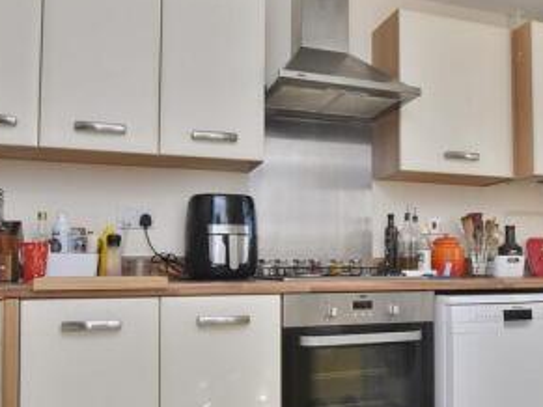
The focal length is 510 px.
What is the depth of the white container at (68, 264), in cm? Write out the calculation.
Edge pixels: (46, 264), (97, 264)
Real span ~ 18.2 cm
Apparent span = 97 - 46 = 51 px
Distance = focal length * real span / apparent span = 510 * 18.2 / 51 = 182.0 cm
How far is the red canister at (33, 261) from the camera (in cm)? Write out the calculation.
Edge pixels: (31, 239), (31, 282)
Real span ~ 14.6 cm
Apparent span = 282 - 239 = 43 px
Distance = focal length * real span / apparent span = 510 * 14.6 / 43 = 173.2 cm
